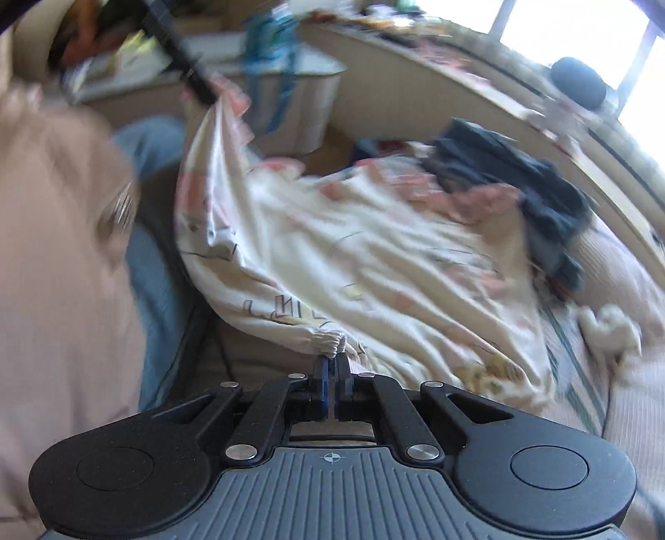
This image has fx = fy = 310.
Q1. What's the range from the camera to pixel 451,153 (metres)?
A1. 0.467

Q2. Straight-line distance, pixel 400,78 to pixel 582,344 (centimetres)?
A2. 99.3

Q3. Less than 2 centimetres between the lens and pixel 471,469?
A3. no

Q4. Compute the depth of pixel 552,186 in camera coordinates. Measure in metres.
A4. 0.384

